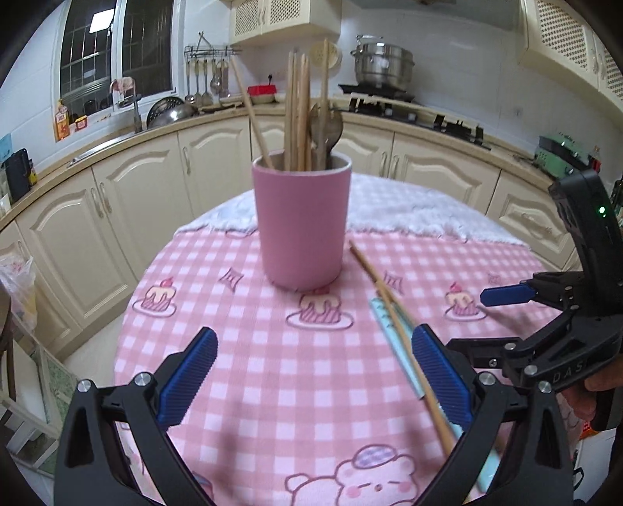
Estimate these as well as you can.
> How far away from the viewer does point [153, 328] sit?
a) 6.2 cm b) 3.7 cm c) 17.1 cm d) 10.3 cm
c
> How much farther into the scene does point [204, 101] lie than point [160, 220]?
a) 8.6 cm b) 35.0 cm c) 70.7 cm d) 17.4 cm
b
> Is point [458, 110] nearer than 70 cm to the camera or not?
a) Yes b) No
b
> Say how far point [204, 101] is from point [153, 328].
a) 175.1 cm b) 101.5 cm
a
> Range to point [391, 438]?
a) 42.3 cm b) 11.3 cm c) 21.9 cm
b
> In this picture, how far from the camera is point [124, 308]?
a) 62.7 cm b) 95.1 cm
b
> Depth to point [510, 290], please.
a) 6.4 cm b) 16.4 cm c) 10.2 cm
b
